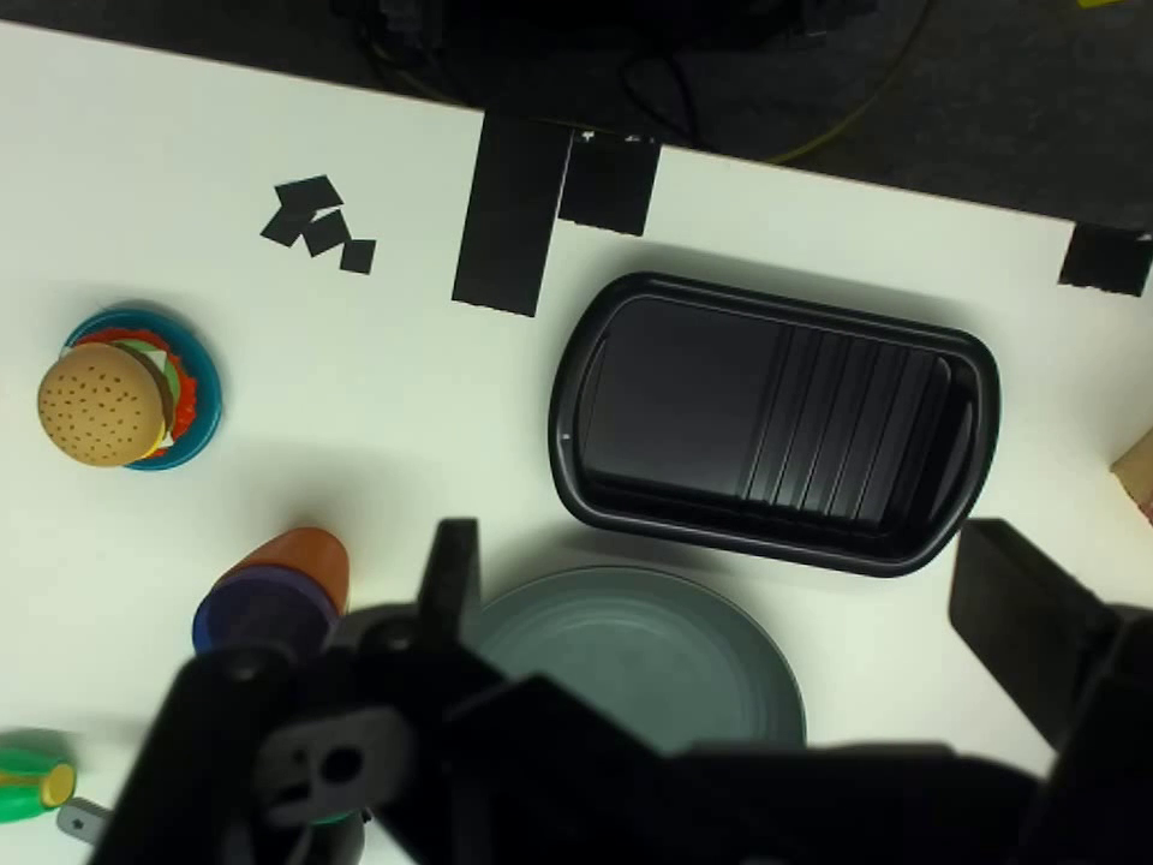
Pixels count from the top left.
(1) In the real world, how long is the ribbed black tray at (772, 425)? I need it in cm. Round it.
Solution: approx. 26 cm
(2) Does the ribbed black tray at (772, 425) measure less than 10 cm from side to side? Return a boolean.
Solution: false
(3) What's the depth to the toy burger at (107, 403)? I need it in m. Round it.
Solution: approx. 0.47 m
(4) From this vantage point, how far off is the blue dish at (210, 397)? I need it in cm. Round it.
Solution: approx. 52 cm
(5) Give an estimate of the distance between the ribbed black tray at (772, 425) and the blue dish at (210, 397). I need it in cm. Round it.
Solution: approx. 34 cm
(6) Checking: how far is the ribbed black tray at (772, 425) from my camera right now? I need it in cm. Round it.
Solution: approx. 53 cm
